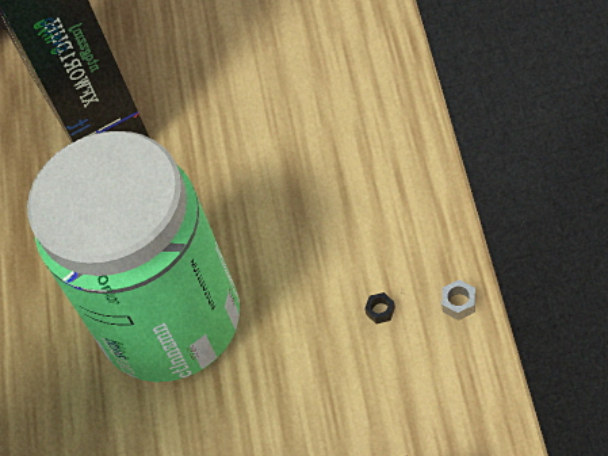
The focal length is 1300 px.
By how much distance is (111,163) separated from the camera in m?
0.565

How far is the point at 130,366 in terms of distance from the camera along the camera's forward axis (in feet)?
2.053

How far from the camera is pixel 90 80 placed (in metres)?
0.658

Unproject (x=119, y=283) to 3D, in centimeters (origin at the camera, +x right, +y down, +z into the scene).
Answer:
(-7.7, 2.3, 55.5)

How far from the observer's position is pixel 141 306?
0.571 meters

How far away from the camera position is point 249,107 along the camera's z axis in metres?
0.721

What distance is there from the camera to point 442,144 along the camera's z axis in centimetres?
68.9

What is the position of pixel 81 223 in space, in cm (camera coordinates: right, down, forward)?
(-9.2, -0.2, 55.1)

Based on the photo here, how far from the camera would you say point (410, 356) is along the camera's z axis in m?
0.629

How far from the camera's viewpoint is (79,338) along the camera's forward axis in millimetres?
662

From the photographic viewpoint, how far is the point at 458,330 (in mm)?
632
